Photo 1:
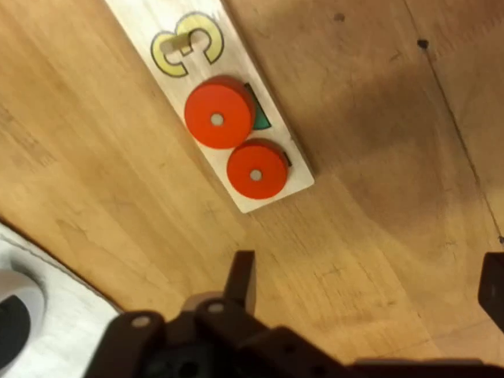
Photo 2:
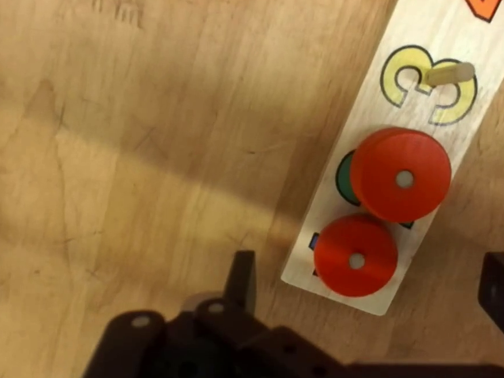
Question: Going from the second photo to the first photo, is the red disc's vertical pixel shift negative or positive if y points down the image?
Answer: negative

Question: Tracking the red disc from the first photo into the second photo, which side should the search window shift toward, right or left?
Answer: right

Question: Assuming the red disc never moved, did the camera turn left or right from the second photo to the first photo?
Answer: right

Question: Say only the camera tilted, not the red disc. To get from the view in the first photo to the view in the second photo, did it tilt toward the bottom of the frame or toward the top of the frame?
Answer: toward the top of the frame

